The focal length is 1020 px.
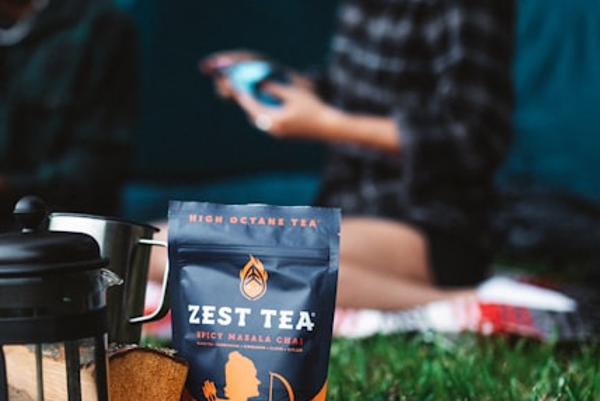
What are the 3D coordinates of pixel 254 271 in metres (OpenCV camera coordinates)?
(-0.05, 0.08, 1.15)

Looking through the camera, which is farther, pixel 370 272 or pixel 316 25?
pixel 316 25

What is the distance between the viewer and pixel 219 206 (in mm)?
1156

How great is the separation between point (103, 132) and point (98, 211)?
0.21 metres

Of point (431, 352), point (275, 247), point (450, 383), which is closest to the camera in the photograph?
point (275, 247)

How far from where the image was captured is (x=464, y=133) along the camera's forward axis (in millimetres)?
2352

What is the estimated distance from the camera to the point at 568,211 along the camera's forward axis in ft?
12.4

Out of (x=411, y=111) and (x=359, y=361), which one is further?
(x=411, y=111)

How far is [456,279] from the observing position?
8.32 ft

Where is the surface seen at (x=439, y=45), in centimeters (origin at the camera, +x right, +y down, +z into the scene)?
(32, -36, 242)

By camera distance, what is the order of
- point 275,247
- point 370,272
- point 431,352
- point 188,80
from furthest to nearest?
point 188,80, point 370,272, point 431,352, point 275,247

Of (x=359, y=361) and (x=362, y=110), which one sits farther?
(x=362, y=110)

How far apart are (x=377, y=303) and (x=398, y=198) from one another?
297 mm

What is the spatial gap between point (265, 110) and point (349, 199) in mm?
436

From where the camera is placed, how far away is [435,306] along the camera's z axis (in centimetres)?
223

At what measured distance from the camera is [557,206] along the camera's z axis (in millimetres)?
3800

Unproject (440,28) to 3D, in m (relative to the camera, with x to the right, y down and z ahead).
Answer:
(0.32, -0.39, 2.40)

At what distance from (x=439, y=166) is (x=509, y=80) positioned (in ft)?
0.91

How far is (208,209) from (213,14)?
11.6 ft

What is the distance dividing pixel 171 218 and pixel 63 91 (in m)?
1.49

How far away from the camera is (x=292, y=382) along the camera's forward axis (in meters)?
1.16

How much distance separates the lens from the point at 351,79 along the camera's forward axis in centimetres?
261

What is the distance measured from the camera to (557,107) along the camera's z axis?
3.86m
